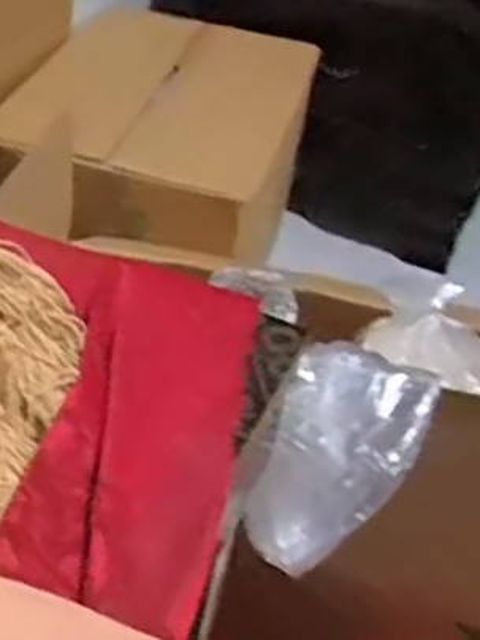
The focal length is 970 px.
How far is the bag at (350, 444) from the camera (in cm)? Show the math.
Edges: (384, 358), (264, 560)
Actual size ≈ 19.4 cm
Apparent size = sqrt((384 - 264)^2 + (560 - 358)^2) = 235 px
Distance from the camera = focal length * actual size / apparent size = 970 * 19.4 / 235 = 80.1 cm
